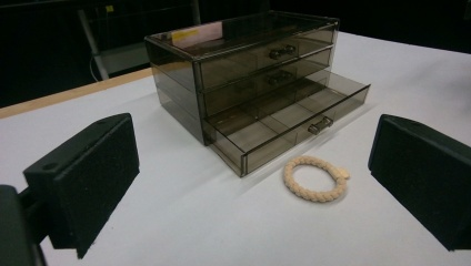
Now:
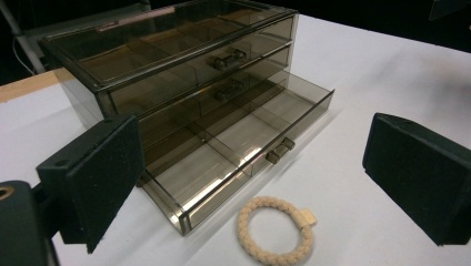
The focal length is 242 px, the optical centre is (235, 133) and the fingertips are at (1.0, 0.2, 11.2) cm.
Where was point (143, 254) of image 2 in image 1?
[211, 186]
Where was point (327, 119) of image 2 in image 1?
[363, 110]
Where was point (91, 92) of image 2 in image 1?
[188, 63]
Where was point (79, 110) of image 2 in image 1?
[165, 86]
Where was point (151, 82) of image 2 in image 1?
[226, 61]
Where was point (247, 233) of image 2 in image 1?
[291, 177]
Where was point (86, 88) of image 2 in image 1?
[181, 62]
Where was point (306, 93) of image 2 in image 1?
[344, 89]
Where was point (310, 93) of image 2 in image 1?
[348, 89]
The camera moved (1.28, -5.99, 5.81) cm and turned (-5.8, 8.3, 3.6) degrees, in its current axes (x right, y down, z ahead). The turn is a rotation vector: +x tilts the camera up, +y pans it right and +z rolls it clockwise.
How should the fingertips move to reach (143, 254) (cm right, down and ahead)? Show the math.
In image 1: (211, 186)
Lens distortion: small
With the camera's turn undone = (211, 186) rotated by (5.8, -8.3, -3.6) degrees = (178, 164)
Parallax in y = 164 − 254 = -90 px
Pixels from centre = 164 − 133 = 31 px
Depth = (focal length × move down − pixels from centre × move ahead) ÷ parallax = (242 × (-5.99) − 31 × 5.81) ÷ (-90) = (-1449.58 − 180.11) ÷ (-90) = -1629.69 ÷ (-90) = 18.1 cm
Right of the camera ≈ -6.9 cm
Down from the camera ≈ 9.2 cm
Offset = (right, down, depth) − fingertips = (-6.9, 9.2, 18.1) − (1.0, 0.2, 11.2) = (-7.9, 9.0, 6.9) cm
If I closed now, would that point be between the fingertips? no
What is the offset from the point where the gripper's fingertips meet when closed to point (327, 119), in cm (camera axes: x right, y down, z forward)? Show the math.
In image 1: (363, 110)
Lens distortion: small
With the camera's turn undone = (363, 110) rotated by (5.8, -8.3, -3.6) degrees = (320, 81)
Parallax in y = 81 − 119 = -38 px
Pixels from centre = 81 − 133 = -52 px
Depth = (focal length × move down − pixels from centre × move ahead) ÷ parallax = (242 × (-5.99) − (-52) × 5.81) ÷ (-38) = (-1449.58 − (-302.12)) ÷ (-38) = -1147.46 ÷ (-38) = 30.2 cm
Right of the camera = (x − centre x) × depth ÷ focal length = (327 − 235) × 30.2 ÷ 242 = 11.5 cm
Down from the camera = (y − centre y) × depth ÷ focal length = (119 − 133) × 30.2 ÷ 242 = -1.7 cm
Offset = (right, down, depth) − fingertips = (11.5, -1.7, 30.2) − (1.0, 0.2, 11.2) = (10.5, -1.9, 19.0) cm
If I closed now, would that point be between the fingertips? no
